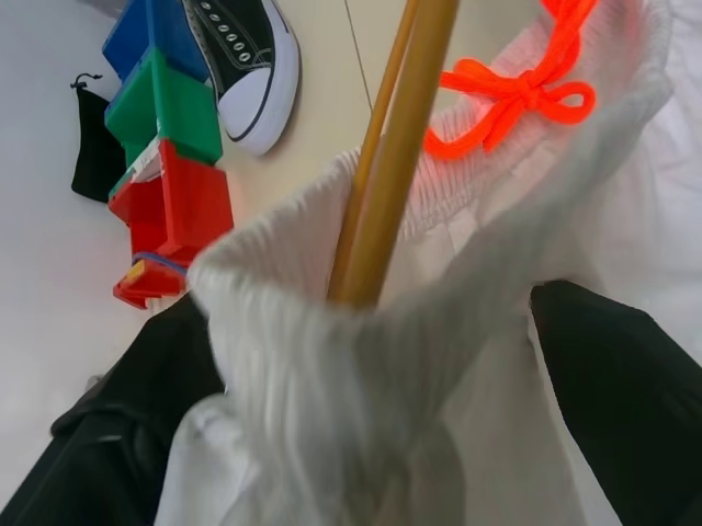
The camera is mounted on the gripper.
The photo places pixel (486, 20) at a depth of twenty-seven centimetres.
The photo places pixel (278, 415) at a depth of seven centimetres.
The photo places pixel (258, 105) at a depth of thirty-nine centimetres.
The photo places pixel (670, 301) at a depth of eighteen centimetres.
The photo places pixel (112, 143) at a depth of fifty-nine centimetres.
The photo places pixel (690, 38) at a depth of eighteen centimetres.
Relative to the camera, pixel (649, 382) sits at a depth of six centimetres.
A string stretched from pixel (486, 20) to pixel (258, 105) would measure twenty-one centimetres.
